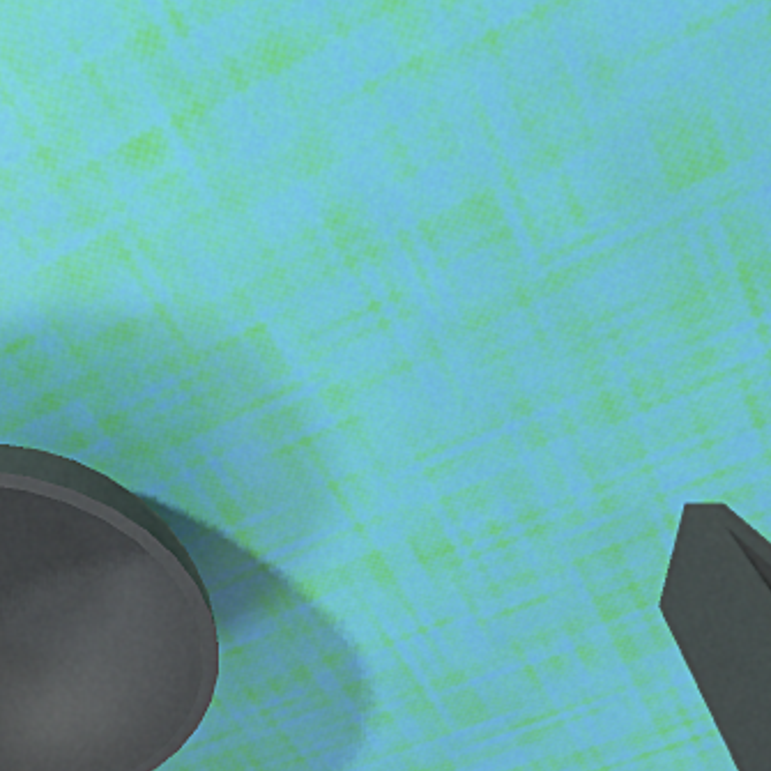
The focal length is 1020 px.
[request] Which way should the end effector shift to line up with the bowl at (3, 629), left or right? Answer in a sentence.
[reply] With respect to the fingers, the bowl at (3, 629) is located on the left.
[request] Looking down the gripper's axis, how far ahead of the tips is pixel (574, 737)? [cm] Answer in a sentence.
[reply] Pixel (574, 737) lies ahead of the gripper tips, along the gripper axis, by 10.3cm.
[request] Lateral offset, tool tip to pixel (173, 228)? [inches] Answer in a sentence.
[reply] Compared with the fingertips, pixel (173, 228) sits off to the side by 0.5in left.
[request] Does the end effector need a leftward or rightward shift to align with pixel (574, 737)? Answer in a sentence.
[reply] Horizontally, pixel (574, 737) is offset from the gripper to the right.
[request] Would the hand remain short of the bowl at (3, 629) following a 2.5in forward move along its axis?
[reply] yes
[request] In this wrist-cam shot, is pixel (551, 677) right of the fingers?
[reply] yes
